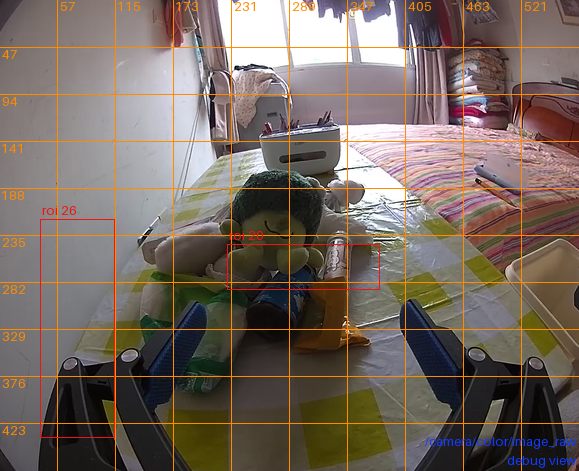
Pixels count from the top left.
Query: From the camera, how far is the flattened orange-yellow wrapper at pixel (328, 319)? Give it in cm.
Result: Roughly 17.2 centimeters.
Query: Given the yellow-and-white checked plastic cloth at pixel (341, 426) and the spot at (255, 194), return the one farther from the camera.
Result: The spot at (255, 194).
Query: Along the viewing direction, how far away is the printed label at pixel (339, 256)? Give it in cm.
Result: Roughly 26.2 centimeters.
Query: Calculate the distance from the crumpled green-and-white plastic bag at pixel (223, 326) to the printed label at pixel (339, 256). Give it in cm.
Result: Roughly 14.1 centimeters.
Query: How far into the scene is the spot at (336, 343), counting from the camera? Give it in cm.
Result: Roughly 17.4 centimeters.
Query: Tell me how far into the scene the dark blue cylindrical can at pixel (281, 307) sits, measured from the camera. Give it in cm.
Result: Roughly 18.8 centimeters.
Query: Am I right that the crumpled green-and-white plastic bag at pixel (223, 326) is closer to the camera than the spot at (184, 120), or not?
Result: Yes.
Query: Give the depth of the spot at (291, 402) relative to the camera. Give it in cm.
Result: Roughly 15.6 centimeters.
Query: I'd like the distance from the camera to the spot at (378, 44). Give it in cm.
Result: Roughly 213.8 centimeters.
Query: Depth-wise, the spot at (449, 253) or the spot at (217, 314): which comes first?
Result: The spot at (217, 314).
